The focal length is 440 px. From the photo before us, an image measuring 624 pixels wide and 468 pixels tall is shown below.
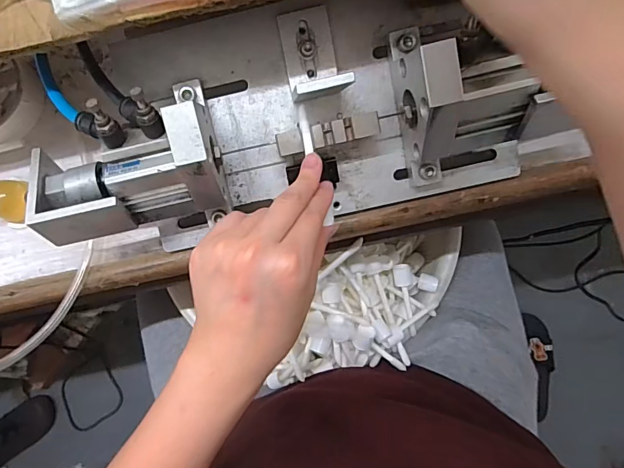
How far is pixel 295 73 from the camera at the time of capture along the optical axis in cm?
31.4

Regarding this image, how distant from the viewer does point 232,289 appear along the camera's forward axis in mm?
235

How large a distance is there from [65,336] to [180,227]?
84.0 cm

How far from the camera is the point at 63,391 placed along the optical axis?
1.03 metres

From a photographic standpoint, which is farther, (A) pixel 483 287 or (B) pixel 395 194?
(A) pixel 483 287

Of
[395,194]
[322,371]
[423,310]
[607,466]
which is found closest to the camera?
[395,194]

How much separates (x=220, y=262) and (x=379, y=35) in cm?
20.6

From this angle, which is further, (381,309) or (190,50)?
(381,309)

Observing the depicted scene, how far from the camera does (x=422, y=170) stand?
32.8 cm

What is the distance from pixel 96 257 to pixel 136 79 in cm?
14.8

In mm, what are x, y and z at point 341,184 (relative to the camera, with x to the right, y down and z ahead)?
(22, -39, 342)

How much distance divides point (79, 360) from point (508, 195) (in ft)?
3.46

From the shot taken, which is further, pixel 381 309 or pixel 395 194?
pixel 381 309

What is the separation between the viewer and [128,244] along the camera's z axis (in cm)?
35.4

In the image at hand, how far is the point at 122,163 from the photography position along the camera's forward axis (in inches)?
10.46

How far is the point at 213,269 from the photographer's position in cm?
23.8

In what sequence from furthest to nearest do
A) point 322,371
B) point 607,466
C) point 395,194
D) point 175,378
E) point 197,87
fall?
point 607,466 > point 322,371 > point 395,194 > point 197,87 > point 175,378

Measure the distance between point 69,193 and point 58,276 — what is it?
0.10 m

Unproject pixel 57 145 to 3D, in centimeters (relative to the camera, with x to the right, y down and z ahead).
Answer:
(-23.4, -8.1, 37.7)

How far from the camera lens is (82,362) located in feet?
3.43

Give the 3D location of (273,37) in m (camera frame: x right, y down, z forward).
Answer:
(-0.028, -0.142, 0.312)

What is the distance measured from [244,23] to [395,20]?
108mm

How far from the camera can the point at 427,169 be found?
0.33 m
